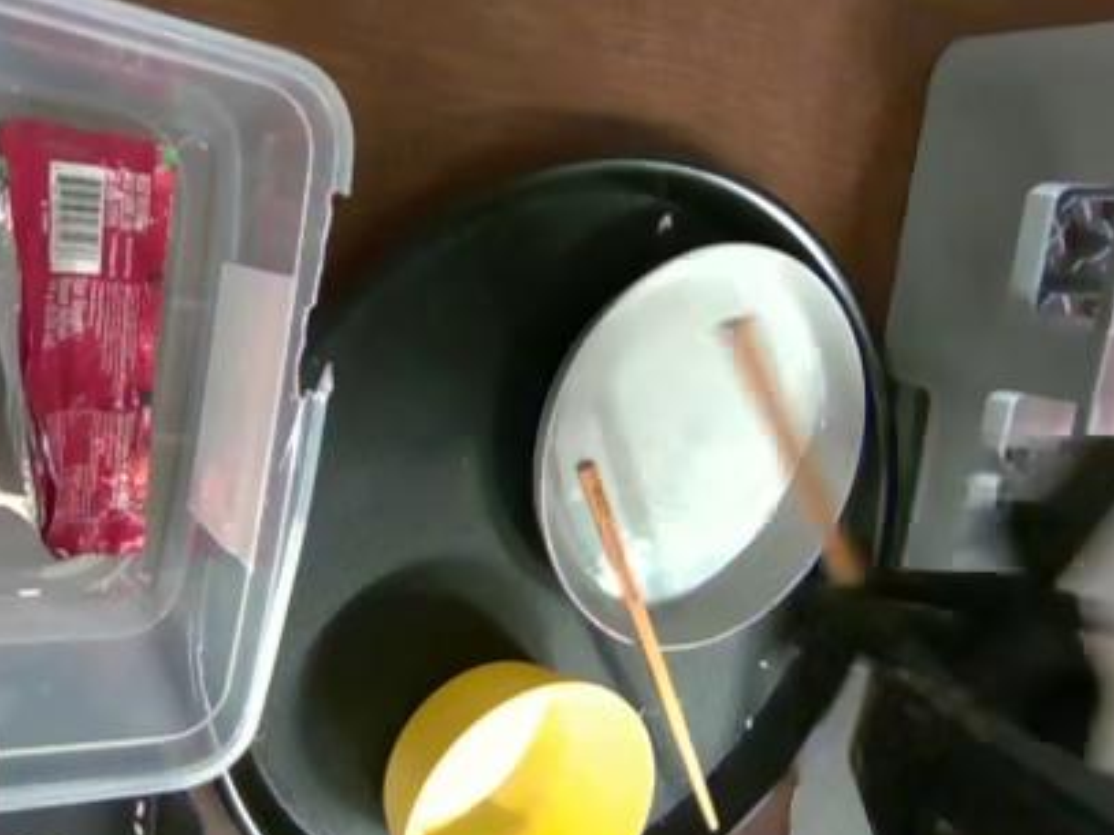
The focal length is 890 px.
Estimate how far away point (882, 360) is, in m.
0.465
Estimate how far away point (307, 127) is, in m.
0.210
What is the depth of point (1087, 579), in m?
0.231
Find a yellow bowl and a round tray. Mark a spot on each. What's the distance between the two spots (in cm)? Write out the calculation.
Yellow bowl: pixel (521, 756), depth: about 40.7 cm
Round tray: pixel (431, 598), depth: about 37.4 cm
Offset across the image: about 9.1 cm
Depth offset = 40.7 - 37.4 = 3.3 cm
Straight-line distance = sqrt(offset across the image^2 + depth offset^2) = sqrt(9.1^2 + 3.3^2) = 9.7 cm
